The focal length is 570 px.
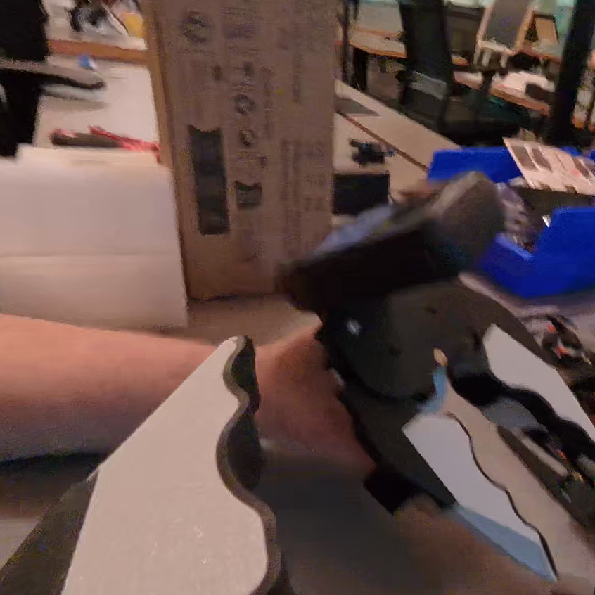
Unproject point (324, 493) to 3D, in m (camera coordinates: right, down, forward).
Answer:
(0.020, 0.118, 0.335)

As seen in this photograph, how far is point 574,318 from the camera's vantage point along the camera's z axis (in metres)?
0.533

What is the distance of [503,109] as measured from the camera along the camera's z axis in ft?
9.531

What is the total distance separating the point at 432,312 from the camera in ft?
0.860

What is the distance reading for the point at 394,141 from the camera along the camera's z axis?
1.219 metres

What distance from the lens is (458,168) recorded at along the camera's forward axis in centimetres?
70.0

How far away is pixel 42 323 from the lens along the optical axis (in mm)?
370

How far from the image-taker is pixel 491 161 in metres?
0.713

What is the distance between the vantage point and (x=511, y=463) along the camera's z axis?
0.350 metres

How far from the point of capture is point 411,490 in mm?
245
